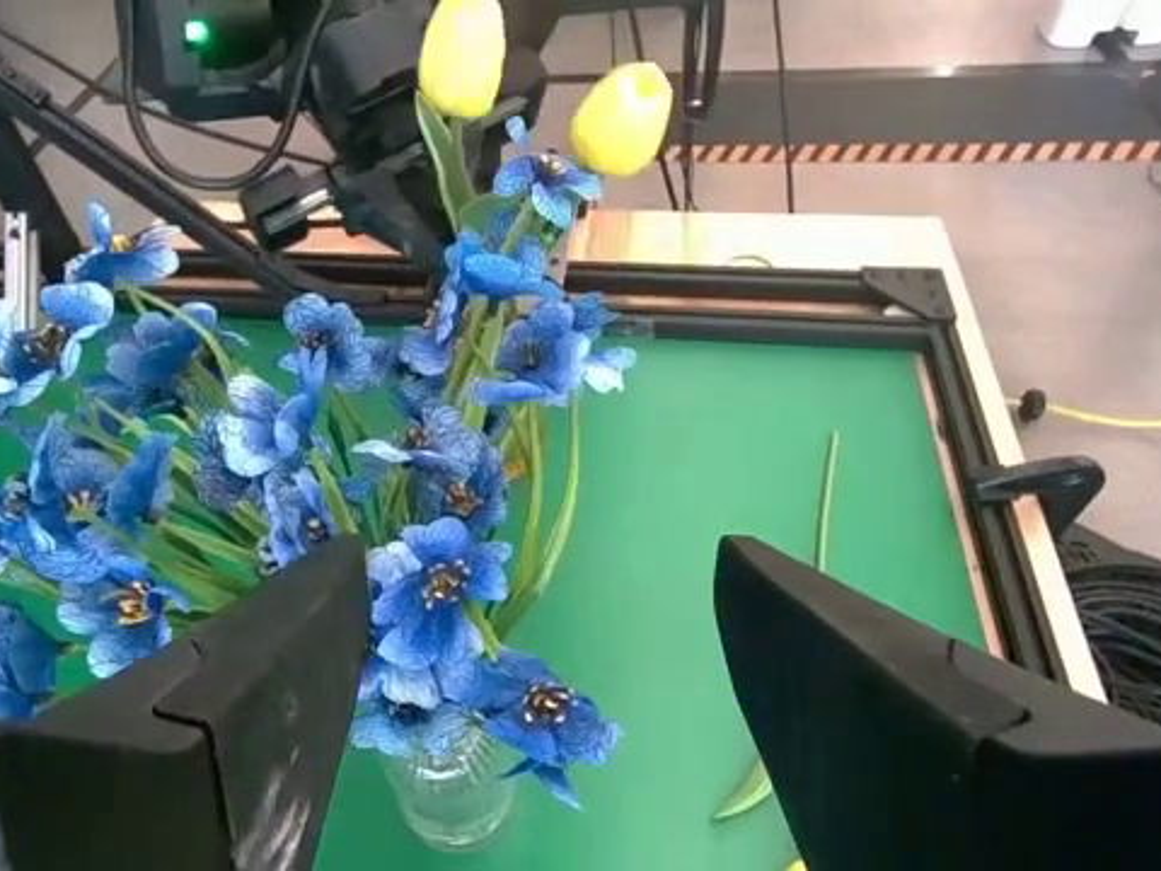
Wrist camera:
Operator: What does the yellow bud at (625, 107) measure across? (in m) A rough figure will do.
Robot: Somewhere near 0.03 metres.
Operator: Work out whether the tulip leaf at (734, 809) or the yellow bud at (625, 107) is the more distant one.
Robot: The tulip leaf is the farther one.
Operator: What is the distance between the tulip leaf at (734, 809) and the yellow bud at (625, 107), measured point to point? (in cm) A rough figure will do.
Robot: Roughly 35 centimetres in a straight line.
